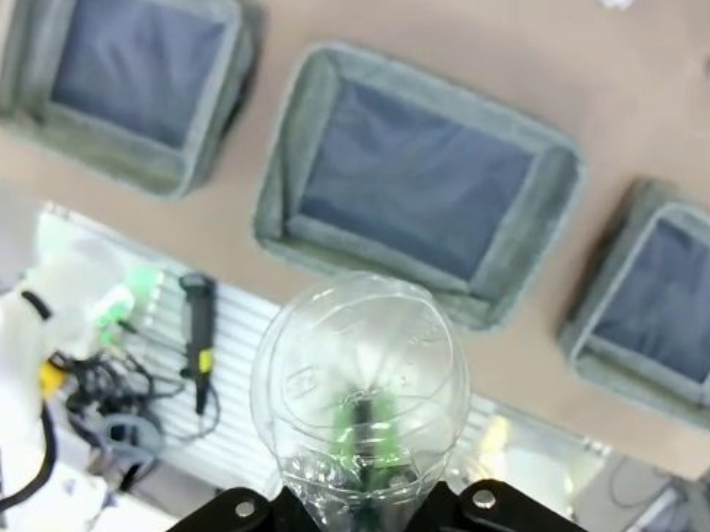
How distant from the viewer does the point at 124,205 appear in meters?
0.627

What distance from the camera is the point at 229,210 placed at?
0.609 meters

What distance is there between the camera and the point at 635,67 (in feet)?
1.593

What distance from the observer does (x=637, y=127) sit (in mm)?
507

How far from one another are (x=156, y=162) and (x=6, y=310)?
0.292 meters

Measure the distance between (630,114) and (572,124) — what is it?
6.8 centimetres

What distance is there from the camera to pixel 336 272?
1.793ft

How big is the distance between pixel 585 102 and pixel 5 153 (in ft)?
2.415

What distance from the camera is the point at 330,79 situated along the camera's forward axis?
525 millimetres

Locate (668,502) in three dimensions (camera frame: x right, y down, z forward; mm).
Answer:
(1243, 905, 1698)

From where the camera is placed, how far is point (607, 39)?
481 millimetres

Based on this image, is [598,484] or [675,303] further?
[598,484]

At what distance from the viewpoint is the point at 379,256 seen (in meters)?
0.596

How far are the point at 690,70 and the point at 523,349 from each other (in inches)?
15.10

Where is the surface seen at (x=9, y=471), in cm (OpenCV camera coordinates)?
(-74.5, 43.7, 92.1)

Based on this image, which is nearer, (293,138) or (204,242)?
(293,138)

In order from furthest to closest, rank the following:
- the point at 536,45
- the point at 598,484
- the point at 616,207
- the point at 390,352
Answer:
the point at 598,484
the point at 616,207
the point at 536,45
the point at 390,352

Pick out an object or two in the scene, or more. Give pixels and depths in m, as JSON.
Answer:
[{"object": "cup", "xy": [360, 383], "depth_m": 0.114}]
